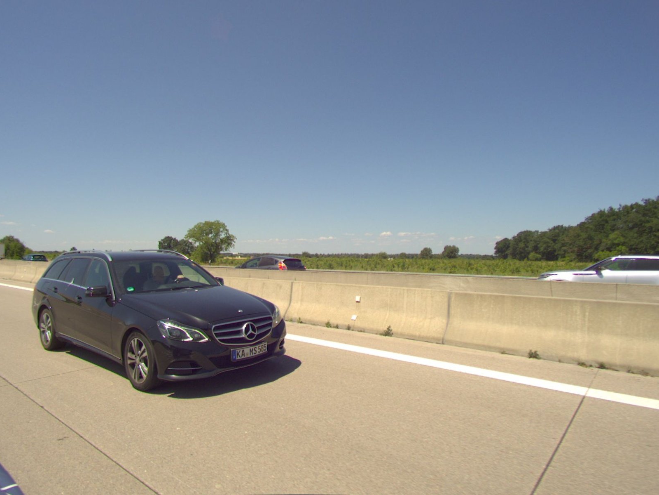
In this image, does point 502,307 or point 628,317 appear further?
point 502,307

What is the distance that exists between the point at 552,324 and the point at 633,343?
874 millimetres

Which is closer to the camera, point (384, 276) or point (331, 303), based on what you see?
point (331, 303)

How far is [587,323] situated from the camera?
566 cm

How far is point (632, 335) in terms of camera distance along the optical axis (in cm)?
536

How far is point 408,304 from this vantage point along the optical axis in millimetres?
7208

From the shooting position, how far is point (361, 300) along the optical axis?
308 inches

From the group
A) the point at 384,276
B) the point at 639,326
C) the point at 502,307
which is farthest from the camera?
the point at 384,276

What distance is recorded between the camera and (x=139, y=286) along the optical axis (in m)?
7.18

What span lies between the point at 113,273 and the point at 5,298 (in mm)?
8704

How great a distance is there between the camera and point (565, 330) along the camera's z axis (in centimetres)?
578

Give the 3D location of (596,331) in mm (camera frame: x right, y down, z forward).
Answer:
(3453, 1063, 5586)

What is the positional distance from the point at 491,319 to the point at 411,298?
1.33 m

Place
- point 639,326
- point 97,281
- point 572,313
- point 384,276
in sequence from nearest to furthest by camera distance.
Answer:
point 639,326, point 572,313, point 97,281, point 384,276

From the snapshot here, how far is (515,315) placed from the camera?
618cm

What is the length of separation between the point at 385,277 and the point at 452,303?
11.3ft

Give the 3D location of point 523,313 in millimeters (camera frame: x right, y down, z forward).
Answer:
(2772, 921, 6120)

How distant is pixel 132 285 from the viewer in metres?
7.09

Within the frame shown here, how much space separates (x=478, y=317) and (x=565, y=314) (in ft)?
3.76

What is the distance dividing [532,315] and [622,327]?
1007 mm

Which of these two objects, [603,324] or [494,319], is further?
[494,319]

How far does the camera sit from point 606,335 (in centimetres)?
552

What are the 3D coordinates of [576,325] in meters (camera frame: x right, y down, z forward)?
(3.30, 1.02, 5.76)
